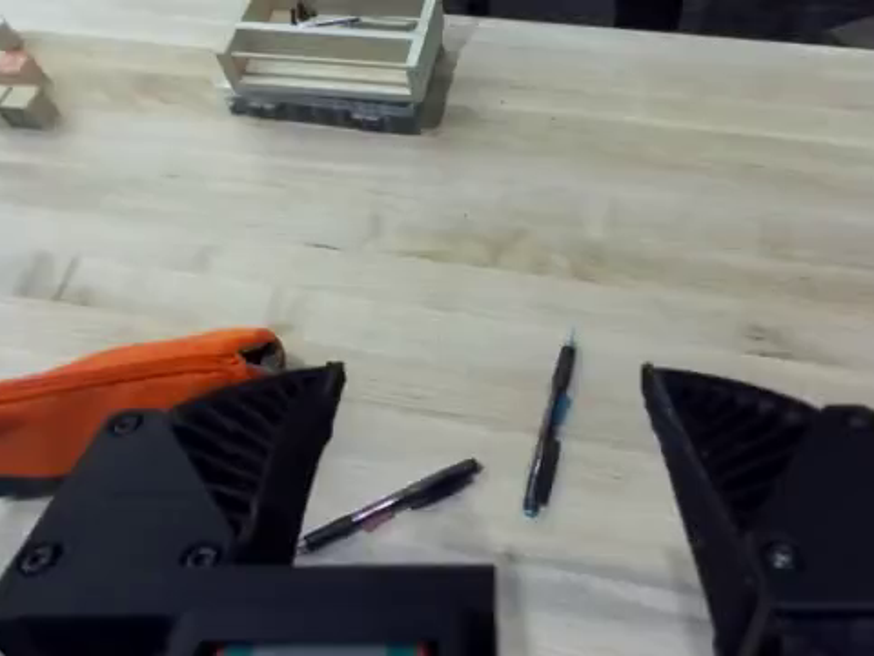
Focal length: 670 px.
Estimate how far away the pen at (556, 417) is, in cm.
50.2
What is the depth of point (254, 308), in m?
0.549
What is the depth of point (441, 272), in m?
0.557
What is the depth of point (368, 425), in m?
0.495
